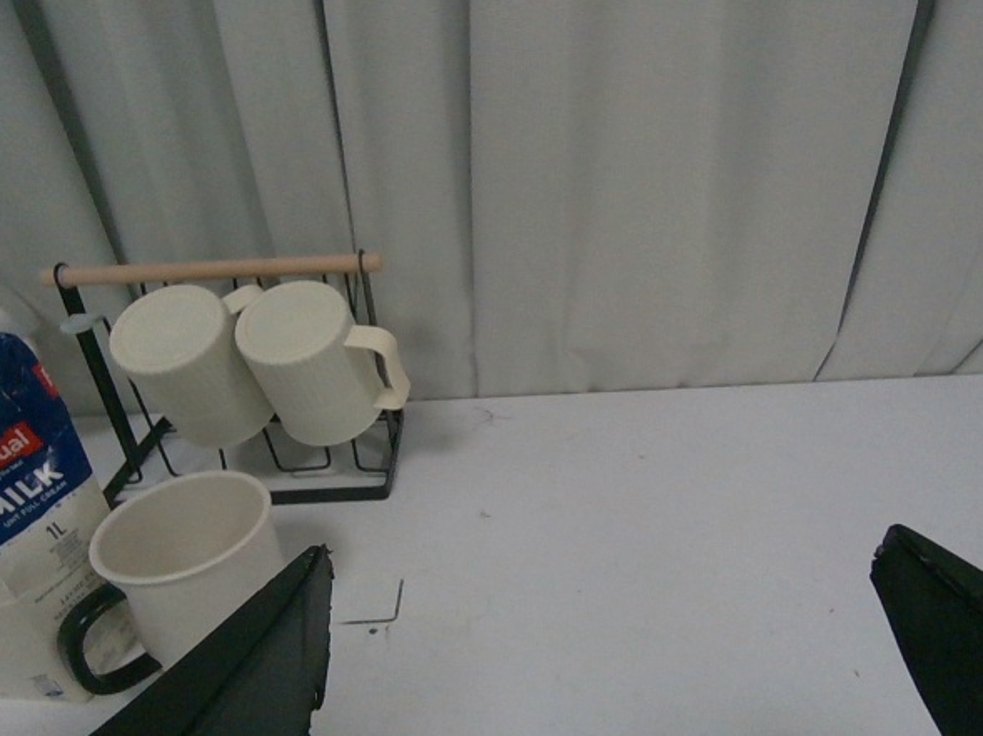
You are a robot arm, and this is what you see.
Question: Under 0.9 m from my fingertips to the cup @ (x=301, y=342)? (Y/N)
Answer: Y.

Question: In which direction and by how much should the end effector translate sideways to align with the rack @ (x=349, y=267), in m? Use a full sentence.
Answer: The lateral offset of the rack from the gripper fingertips is 0.139 m left.

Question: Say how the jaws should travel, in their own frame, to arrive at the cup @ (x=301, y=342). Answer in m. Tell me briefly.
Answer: Move 0.152 m left, 0.112 m down and 0.312 m forward.

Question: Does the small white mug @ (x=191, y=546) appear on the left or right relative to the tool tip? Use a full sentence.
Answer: The lateral correction needed for the small white mug @ (x=191, y=546) is to the left.

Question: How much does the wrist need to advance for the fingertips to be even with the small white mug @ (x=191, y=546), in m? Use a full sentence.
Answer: Depth-wise, along the approach, the small white mug @ (x=191, y=546) lies in front of the fingers by 0.242 m.

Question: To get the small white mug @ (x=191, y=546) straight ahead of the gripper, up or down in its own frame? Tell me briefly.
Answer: Move the gripper down.

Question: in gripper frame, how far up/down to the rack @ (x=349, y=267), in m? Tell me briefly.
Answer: Shift 0.093 m down.

